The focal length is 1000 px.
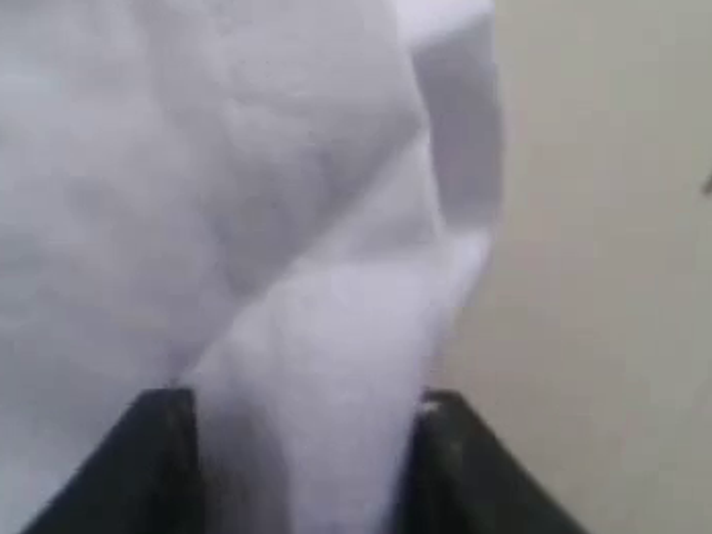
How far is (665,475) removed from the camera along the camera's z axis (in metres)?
0.14

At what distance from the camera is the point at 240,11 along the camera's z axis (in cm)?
13.3

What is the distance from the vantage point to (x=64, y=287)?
0.448 feet

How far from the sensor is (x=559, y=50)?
0.432ft

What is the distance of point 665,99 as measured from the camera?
132 millimetres

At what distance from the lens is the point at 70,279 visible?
5.38 inches

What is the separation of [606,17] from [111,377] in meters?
0.08

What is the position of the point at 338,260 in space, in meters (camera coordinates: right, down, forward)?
(-0.002, -0.001, 0.132)

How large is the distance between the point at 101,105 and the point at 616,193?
7.0 centimetres

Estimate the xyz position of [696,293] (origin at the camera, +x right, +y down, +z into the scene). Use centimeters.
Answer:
(4.3, 0.3, 13.3)

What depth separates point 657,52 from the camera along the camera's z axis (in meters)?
0.13

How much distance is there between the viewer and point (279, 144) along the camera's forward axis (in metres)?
0.13

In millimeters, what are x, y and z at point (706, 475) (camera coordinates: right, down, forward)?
(45, 26, 135)

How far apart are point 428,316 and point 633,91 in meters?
0.04

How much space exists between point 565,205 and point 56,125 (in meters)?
0.07

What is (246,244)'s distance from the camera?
0.14 meters
